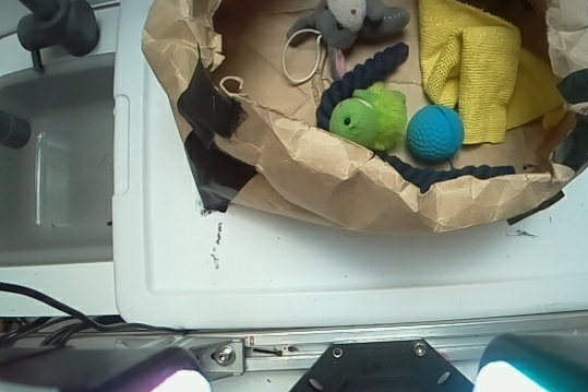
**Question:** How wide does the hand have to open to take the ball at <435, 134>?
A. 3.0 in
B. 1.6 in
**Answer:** B

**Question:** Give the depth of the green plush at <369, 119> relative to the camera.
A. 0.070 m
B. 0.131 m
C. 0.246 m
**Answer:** C

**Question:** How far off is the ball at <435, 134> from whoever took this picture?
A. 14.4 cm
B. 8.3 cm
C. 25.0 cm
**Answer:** C

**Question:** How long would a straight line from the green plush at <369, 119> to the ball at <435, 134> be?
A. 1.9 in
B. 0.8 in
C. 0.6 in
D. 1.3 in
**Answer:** A

